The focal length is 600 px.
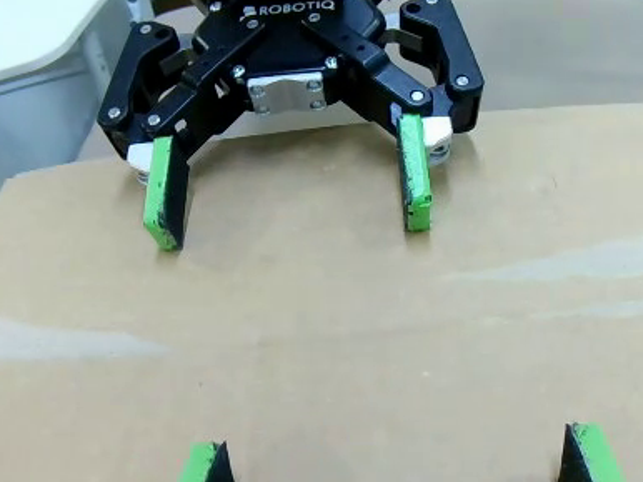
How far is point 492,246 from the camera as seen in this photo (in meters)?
0.20

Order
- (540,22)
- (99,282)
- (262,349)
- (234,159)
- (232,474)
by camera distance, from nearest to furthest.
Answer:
(232,474)
(262,349)
(99,282)
(234,159)
(540,22)

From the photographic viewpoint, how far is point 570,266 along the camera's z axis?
7.50 inches

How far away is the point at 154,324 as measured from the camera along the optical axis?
0.646 feet

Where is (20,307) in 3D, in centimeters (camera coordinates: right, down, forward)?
(-11.4, 2.4, 21.0)

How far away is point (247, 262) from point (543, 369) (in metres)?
0.11

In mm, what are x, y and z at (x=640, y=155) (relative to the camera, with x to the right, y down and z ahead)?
(133, -37, 228)

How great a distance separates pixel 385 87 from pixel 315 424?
12.4 centimetres

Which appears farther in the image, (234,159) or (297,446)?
(234,159)

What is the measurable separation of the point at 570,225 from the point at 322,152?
0.348ft

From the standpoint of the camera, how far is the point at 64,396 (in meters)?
0.18

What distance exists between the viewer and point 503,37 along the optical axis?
0.54 metres

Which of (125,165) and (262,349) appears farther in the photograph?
(125,165)

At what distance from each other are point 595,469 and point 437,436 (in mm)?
53

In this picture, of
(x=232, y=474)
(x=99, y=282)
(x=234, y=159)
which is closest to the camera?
(x=232, y=474)

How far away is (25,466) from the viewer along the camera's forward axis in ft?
0.53

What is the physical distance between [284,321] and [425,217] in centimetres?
6.0

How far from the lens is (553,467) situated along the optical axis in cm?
14.2

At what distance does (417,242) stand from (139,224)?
110mm

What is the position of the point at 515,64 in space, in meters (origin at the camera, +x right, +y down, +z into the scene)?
(0.168, -0.156, 0.498)

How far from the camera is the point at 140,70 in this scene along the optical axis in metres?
0.24

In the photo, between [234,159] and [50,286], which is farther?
[234,159]

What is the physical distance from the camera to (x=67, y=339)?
19.6cm
